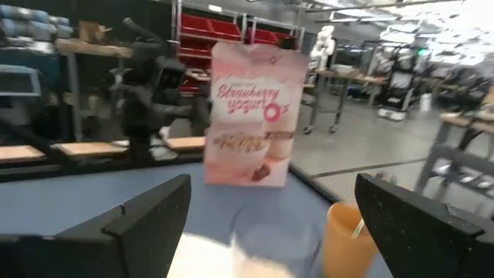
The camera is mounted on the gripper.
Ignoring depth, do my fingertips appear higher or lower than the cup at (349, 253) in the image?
The fingertips are higher in the image.
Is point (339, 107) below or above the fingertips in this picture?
Point (339, 107) appears above the fingertips in the picture.
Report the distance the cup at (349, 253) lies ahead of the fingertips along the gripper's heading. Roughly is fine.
16 cm.
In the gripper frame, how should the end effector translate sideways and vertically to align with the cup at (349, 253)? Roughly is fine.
Shift 12 cm right and 20 cm down.
